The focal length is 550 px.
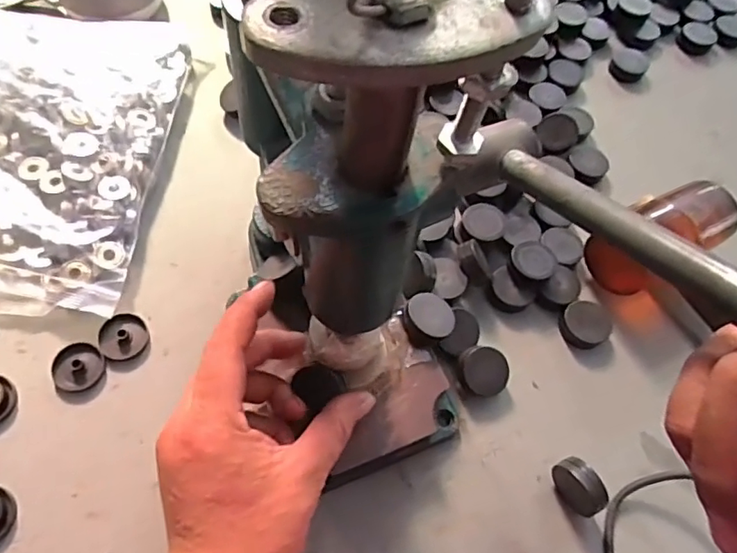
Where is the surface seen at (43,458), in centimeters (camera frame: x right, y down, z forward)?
(-20.3, 11.4, 32.8)

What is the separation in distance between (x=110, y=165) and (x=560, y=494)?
1.264 feet

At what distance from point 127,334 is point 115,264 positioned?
0.052m

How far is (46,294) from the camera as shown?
1.222 ft

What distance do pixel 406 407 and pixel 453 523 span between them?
0.077 m

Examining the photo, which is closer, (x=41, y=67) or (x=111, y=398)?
(x=111, y=398)

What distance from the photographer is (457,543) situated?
0.337 meters

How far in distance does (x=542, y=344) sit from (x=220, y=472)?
25.4cm

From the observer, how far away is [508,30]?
133 mm

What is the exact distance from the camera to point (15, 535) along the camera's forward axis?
0.306 meters

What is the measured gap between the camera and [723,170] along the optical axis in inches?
19.91

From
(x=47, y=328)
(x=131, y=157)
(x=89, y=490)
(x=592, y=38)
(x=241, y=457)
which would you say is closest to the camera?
(x=241, y=457)

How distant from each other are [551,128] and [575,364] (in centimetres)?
20.5

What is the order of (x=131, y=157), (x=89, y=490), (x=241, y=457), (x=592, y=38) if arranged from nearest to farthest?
(x=241, y=457) < (x=89, y=490) < (x=131, y=157) < (x=592, y=38)

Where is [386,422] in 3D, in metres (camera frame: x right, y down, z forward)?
(0.011, 0.089, 0.335)

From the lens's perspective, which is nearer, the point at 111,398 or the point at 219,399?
the point at 219,399

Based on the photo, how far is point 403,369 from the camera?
352mm

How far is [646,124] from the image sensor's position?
51.8 centimetres

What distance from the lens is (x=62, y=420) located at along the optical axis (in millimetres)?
339

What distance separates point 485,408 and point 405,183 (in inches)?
9.25

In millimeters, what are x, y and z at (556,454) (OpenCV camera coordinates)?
(121, 115, 364)

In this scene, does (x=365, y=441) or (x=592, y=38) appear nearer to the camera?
(x=365, y=441)

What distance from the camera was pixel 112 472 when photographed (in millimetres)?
329
